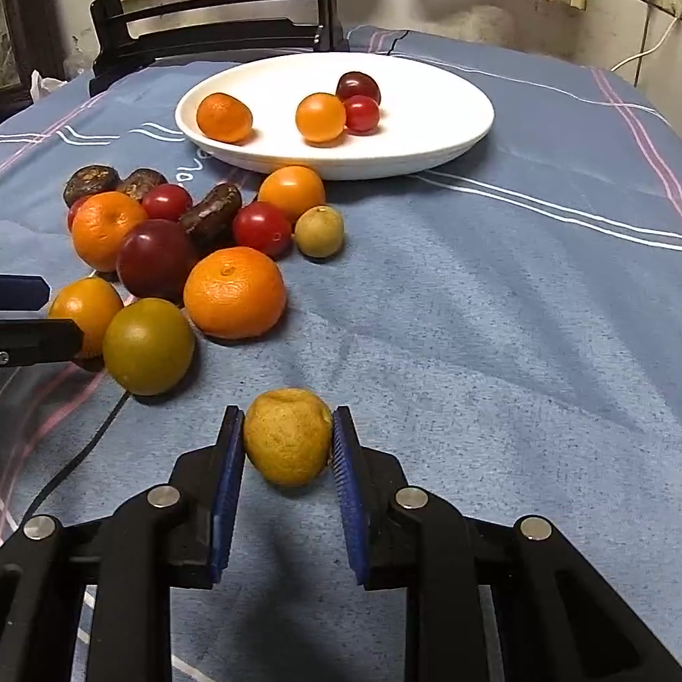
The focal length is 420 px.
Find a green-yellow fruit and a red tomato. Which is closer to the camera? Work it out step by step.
Green-yellow fruit: pixel (287, 422), depth: about 11.0 cm
Red tomato: pixel (261, 227), depth: about 20.3 cm
Compare the depths: 11.0 < 20.3
Closer: green-yellow fruit
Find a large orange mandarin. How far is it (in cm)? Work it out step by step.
Location: (235, 291)
Edges: (183, 300), (284, 286)
Apparent span = sqrt((284 - 183)^2 + (300 - 286)^2) = 102 px
Real span: about 4.3 cm
Distance from the camera = focal length * real span / apparent span = 420 * 4.3 / 102 = 17.7 cm
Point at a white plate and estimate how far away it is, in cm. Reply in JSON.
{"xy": [434, 114], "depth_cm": 31.7}
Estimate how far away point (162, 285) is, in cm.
19.1
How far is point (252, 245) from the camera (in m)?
0.206
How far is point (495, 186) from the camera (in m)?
0.251
